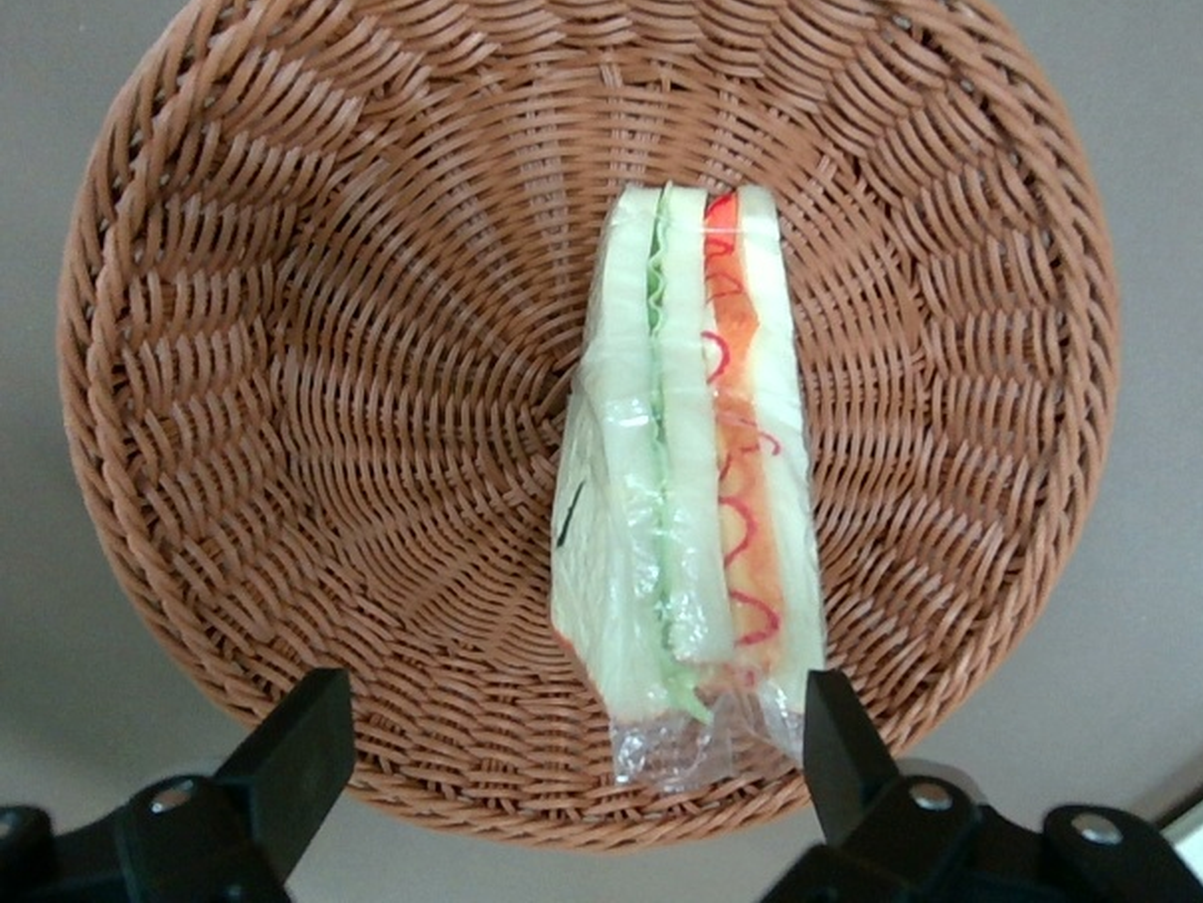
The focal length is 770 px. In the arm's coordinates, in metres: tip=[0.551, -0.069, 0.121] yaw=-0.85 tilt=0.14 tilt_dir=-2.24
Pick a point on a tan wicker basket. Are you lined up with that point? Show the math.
Tan wicker basket: at (360, 166)
Going straight down, the gripper lands at: (585, 670)
Error right in the picture ≈ -0.069 m
Error up in the picture ≈ 0.108 m
Picture right, in the arm's axes = (cos(yaw), sin(yaw)) = (cos(-0.85), sin(-0.85)) = (0.660, -0.751)
Picture up, in the arm's axes = (-sin(yaw), cos(yaw)) = (0.751, 0.660)
Move = error right × picture right + error up × picture up = -0.069 × (0.660, -0.751) + 0.108 × (0.751, 0.660) = (0.036, 0.123) m
Target = tip + move = (0.551, -0.069) + (0.036, 0.123) = (0.587, 0.054) m
Length of the move = √(0.036² + 0.123²) = 0.128 m
Lined up (within 0.02 m)? 0.128 ≥ 0.02, so no
